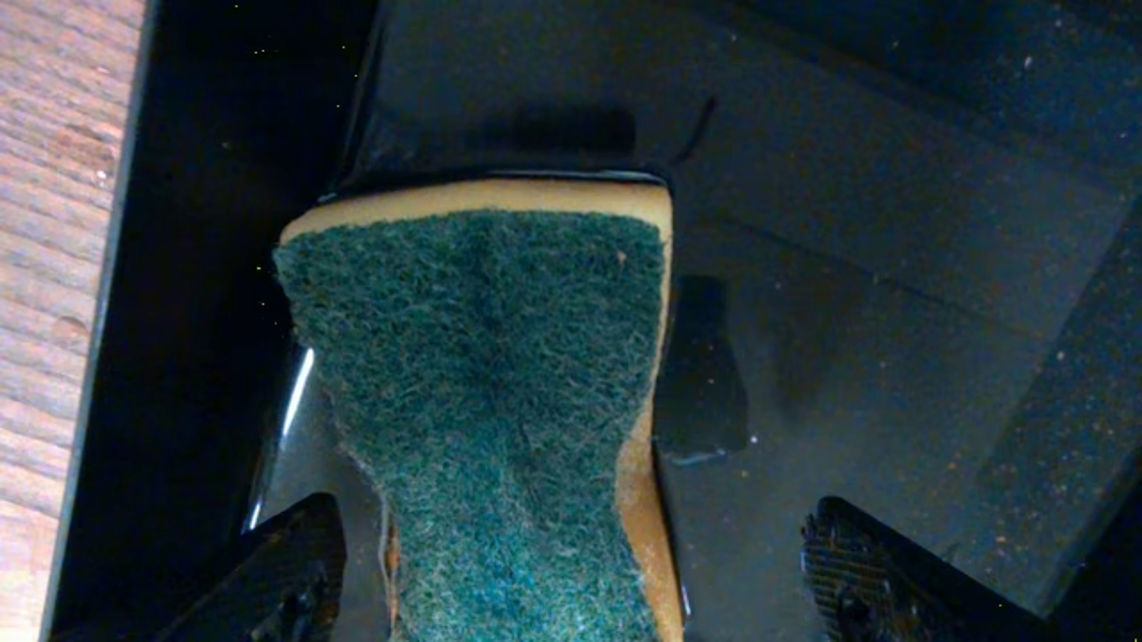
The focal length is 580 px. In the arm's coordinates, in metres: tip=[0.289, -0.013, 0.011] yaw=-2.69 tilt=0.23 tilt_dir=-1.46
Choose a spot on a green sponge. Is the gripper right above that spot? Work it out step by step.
Green sponge: at (482, 411)
Where the gripper would land: (569, 527)
Error right in the image ~ -0.013 m
Error up in the image ~ 0.022 m
Image right, in the arm's axes = (cos(yaw), sin(yaw)) = (cos(-2.69), sin(-2.69)) = (-0.900, -0.436)
Image up, in the arm's axes = (-sin(yaw), cos(yaw)) = (0.436, -0.900)
Move = error right * image right + error up * image up = -0.013 * (-0.900, -0.436) + 0.022 * (0.436, -0.900) = (0.021, -0.014) m
Goal = tip + move = (0.289, -0.013) + (0.021, -0.014) = (0.310, -0.027) m
Distance to move = sqrt(0.021**2 + (-0.014)**2) = 0.025 m
Lined up (within 0.02 m)? 0.025 >= 0.02, so no
